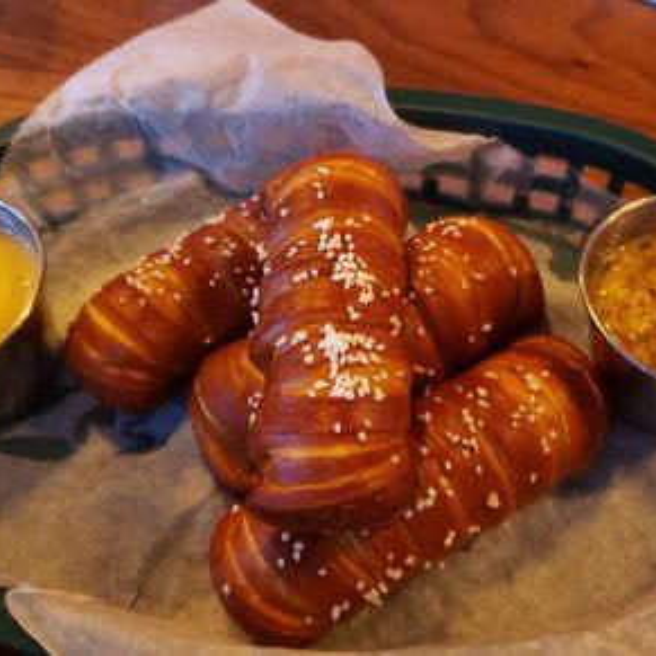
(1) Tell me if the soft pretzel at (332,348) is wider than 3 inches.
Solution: No.
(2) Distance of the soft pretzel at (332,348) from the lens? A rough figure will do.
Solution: 13 inches.
